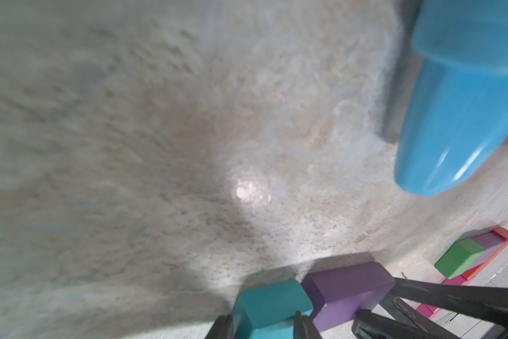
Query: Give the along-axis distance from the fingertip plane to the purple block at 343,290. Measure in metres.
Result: 0.018
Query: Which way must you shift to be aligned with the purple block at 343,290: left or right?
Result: right
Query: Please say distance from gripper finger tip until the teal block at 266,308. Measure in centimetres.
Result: 0.8
